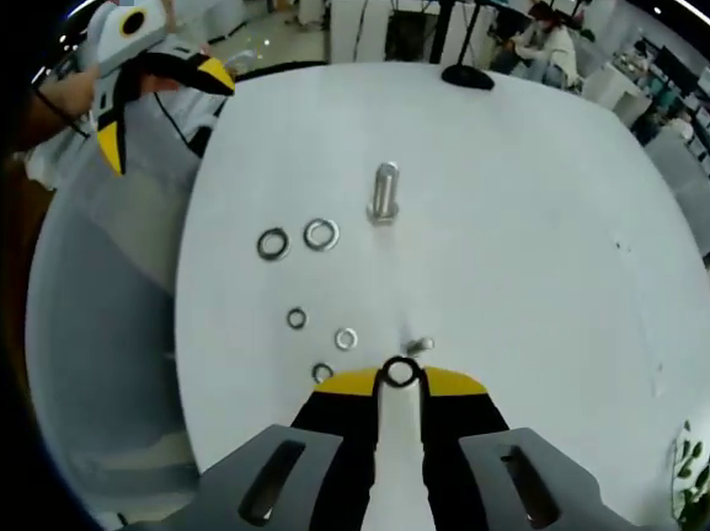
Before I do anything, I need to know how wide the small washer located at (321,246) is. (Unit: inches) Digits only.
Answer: 1.4
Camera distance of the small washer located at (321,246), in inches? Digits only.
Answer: 9.4
